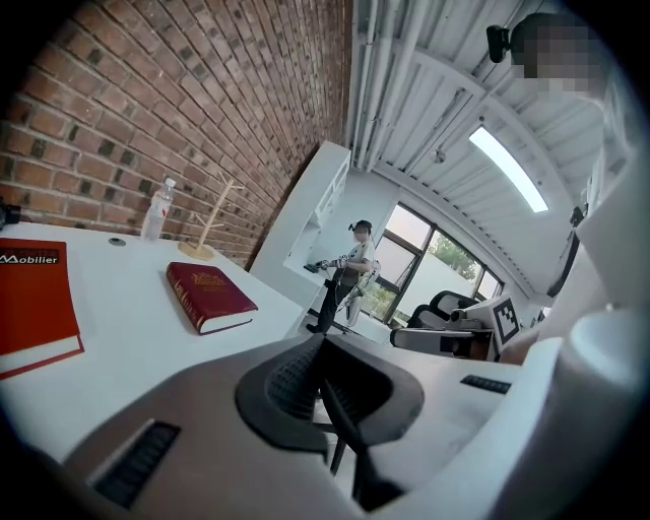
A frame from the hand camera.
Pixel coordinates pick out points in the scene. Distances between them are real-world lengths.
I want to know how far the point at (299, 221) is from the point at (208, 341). 1.07 meters.
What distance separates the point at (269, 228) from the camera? 1.33 meters.
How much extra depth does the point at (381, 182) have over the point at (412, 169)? 0.34 meters.
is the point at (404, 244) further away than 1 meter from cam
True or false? True.
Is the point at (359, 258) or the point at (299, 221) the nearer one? The point at (299, 221).
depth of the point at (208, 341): 0.23 meters.
